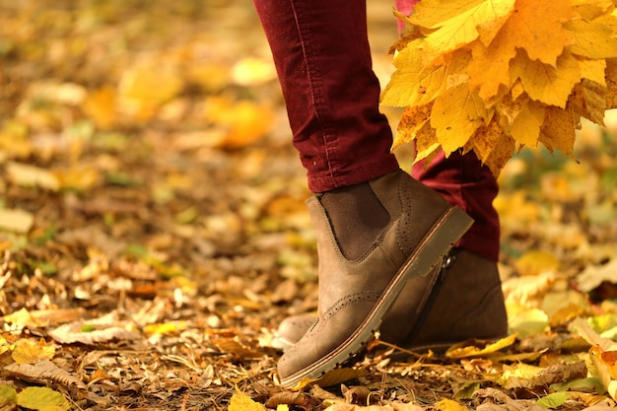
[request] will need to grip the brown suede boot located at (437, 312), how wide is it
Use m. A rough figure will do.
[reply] ~0.09m
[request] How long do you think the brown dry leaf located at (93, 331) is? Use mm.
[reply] ~104mm
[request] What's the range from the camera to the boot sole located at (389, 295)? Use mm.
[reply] ~1215mm
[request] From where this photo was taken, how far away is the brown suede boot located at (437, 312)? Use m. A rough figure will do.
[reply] ~1.33m
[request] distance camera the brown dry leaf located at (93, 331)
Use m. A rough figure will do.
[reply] ~1.31m
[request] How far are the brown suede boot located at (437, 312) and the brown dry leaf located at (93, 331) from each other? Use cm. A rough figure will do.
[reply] ~40cm
